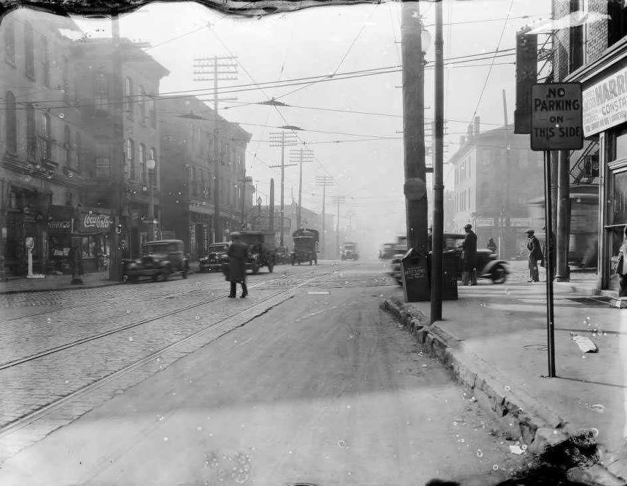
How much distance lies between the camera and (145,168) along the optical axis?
30.4 metres

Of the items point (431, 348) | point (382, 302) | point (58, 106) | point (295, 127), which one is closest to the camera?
point (431, 348)

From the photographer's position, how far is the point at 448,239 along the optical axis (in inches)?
686

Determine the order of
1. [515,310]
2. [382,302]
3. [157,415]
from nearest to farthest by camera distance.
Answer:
[157,415], [515,310], [382,302]

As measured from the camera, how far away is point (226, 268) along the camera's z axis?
13906mm

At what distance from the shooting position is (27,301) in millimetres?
13625

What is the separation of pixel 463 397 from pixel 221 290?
38.2ft

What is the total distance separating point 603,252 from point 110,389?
1009cm

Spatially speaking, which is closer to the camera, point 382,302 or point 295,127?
point 382,302

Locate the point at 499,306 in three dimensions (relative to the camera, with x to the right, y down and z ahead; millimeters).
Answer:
(3520, 1207, 10312)

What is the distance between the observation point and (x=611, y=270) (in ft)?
36.8

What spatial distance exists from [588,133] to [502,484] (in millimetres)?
10346

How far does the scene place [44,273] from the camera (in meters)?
21.6

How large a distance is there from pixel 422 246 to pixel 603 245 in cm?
368

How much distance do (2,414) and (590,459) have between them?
4.34m

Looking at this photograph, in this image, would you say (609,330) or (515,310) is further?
(515,310)

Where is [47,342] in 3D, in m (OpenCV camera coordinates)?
(-3.74, 1.40, 7.67)

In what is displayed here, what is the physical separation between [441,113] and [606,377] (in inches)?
198

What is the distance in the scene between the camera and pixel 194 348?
719 cm

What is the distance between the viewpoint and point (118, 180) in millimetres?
19609

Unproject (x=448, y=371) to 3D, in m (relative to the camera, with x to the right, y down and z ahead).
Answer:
(1.50, 1.42, 6.05)

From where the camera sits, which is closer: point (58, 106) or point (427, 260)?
point (427, 260)

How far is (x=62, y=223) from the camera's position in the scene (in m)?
21.1
